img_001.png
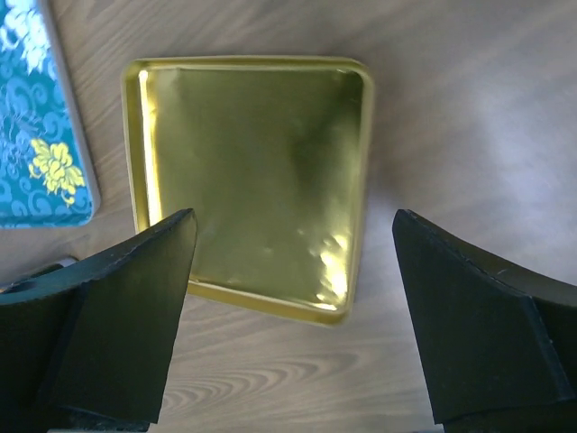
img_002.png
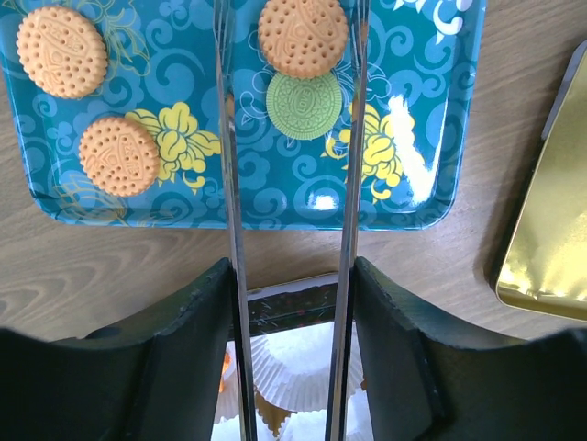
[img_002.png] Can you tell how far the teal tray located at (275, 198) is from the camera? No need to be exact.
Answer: 23 cm from the camera.
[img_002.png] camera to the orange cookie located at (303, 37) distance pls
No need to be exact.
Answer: I'd say 19 cm.
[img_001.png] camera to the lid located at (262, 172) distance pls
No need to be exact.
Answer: 25 cm from the camera.
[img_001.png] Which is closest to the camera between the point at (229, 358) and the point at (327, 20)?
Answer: The point at (327, 20) is nearer.
